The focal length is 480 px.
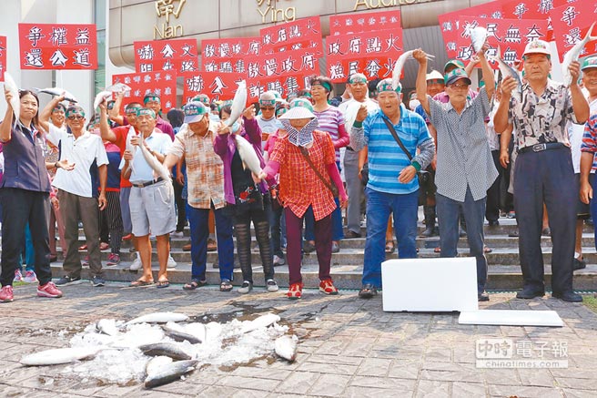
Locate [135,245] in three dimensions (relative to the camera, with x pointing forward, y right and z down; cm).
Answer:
(674, -230, 65)

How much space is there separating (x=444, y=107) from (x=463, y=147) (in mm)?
486

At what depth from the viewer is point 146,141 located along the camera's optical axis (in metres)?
6.30

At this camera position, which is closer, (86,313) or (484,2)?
(86,313)

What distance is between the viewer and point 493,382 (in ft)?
8.75

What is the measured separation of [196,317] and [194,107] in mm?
2450

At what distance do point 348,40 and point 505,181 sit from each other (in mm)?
4401

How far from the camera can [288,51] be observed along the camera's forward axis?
30.4ft

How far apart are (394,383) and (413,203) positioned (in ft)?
8.62

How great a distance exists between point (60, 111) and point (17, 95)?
66.5 inches

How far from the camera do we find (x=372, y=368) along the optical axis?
2.96 metres

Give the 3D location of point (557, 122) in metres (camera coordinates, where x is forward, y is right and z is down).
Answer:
(4.54, 2.46, -0.73)

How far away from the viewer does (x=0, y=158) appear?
671 cm

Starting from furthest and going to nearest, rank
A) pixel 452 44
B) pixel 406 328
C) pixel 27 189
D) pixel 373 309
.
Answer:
pixel 452 44, pixel 27 189, pixel 373 309, pixel 406 328

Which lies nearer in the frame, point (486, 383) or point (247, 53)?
point (486, 383)

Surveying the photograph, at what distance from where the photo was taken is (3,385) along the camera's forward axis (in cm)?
294

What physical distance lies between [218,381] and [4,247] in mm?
3975

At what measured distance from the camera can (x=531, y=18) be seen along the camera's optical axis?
9344mm

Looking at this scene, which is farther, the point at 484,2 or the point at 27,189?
the point at 484,2

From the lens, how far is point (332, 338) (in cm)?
364

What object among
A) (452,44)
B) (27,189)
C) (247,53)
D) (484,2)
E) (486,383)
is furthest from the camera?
(484,2)

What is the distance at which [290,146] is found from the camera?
529 centimetres

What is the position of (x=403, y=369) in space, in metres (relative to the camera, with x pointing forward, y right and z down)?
(2.92, 0.64, 1.04)
